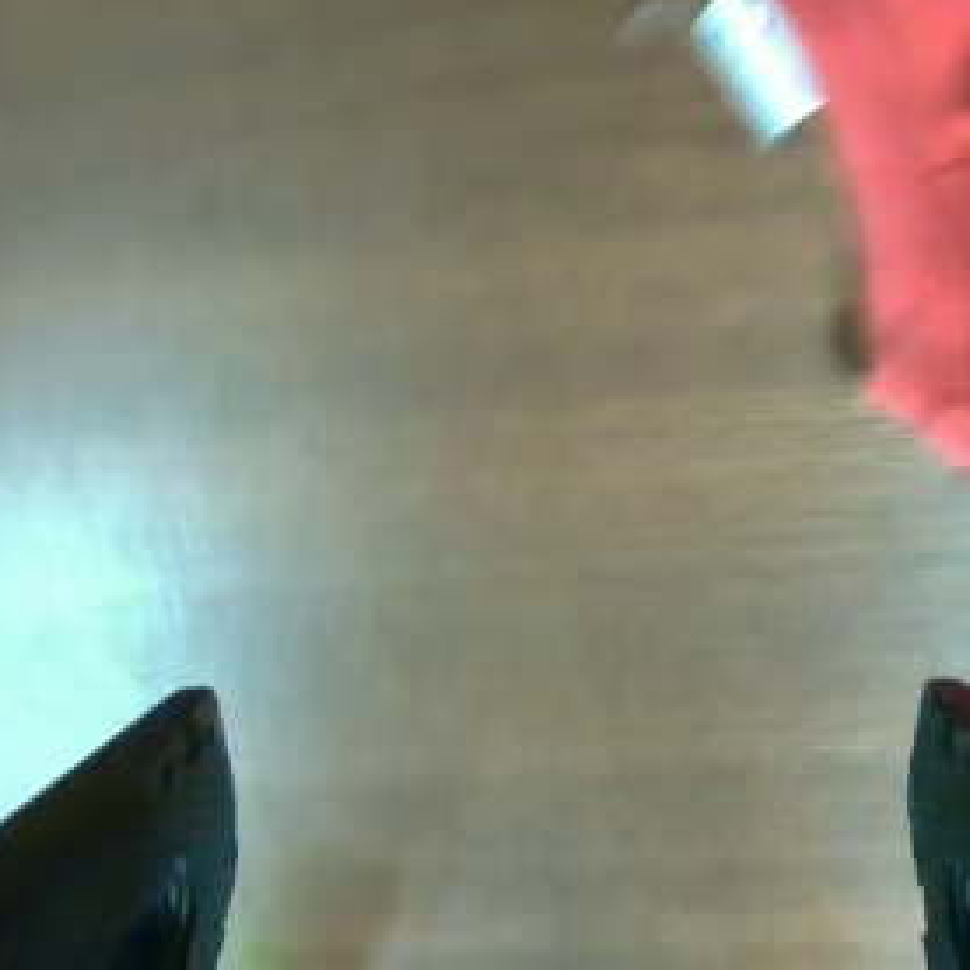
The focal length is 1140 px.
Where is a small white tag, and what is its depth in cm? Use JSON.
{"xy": [744, 36], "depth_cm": 23.9}
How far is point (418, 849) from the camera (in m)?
0.346
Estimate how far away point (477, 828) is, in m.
0.340
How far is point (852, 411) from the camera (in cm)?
27.2
